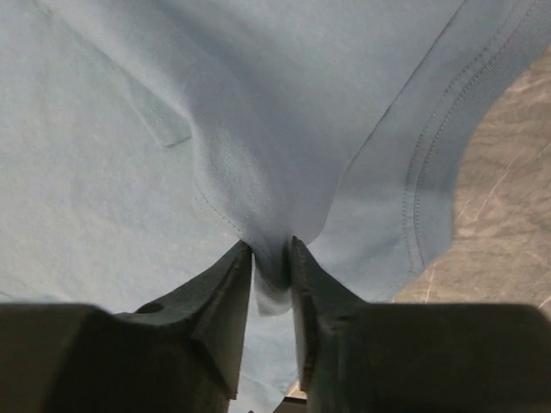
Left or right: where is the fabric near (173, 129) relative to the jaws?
left
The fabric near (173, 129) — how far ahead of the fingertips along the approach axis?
around 0.084 metres
